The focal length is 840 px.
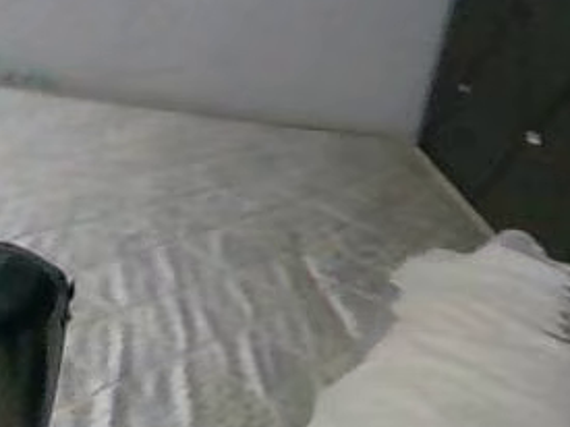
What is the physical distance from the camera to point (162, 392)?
76.9 centimetres

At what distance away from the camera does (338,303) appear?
992mm

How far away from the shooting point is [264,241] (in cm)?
110.6

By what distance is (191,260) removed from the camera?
3.336 feet

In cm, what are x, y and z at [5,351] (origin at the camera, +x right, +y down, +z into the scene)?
(-2.6, 1.3, 7.8)

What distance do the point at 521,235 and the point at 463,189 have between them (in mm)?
511

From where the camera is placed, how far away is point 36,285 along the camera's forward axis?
0.291ft

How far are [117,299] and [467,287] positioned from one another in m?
0.371

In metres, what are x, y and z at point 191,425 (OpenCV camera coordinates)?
(-0.083, 0.189, 0.737)

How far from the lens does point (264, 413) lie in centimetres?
77.5

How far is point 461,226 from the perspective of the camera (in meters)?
1.276

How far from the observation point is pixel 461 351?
2.151 ft

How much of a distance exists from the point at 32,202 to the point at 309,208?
1.294 ft

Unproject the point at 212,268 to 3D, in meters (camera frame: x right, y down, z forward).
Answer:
(-0.087, 0.067, 1.005)

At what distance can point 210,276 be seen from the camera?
98.8 centimetres
